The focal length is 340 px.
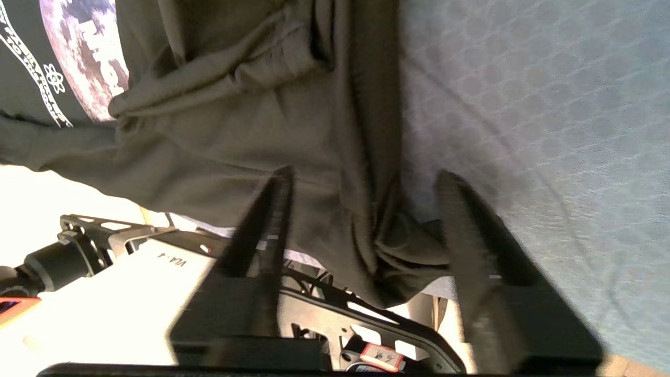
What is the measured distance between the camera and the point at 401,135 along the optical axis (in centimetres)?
11.4

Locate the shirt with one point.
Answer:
(387, 252)

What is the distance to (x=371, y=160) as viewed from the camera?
11.5 centimetres

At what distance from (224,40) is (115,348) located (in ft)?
1.345

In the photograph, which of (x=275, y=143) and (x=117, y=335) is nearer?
(x=275, y=143)

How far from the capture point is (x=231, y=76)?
0.131 m

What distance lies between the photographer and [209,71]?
133mm

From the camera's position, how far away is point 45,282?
1.889 feet

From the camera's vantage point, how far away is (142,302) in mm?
420

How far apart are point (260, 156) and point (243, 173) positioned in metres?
0.017

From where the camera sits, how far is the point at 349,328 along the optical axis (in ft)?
1.138

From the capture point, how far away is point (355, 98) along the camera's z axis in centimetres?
10.6

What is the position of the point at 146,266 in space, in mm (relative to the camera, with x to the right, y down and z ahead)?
(-263, 111, 470)

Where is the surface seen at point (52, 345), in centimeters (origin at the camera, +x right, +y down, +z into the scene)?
(-31.9, 17.9, 37.8)

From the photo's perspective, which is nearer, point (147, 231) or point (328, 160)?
point (328, 160)

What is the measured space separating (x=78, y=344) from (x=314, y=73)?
44.8 centimetres

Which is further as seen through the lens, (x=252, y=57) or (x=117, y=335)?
(x=117, y=335)

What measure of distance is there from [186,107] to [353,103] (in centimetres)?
8.6
